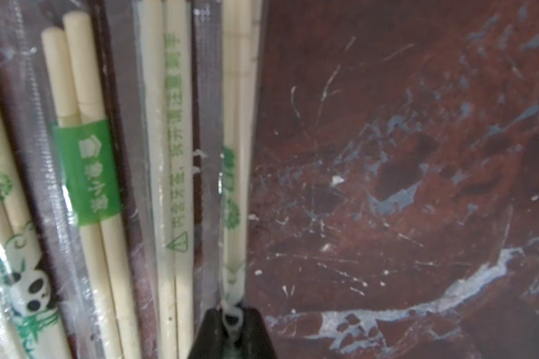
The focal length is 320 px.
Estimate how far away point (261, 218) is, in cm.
10.4
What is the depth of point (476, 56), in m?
0.097
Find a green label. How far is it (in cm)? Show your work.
Pixel: (84, 142)
Edges: (80, 125), (98, 222)
Apparent size = sqrt((98 - 80)^2 + (222 - 125)^2) = 99 px
True size ≈ 2.7 cm
Depth = focal length * true size / apparent size = 320 * 2.7 / 99 = 8.7 cm
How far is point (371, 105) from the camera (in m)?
0.096
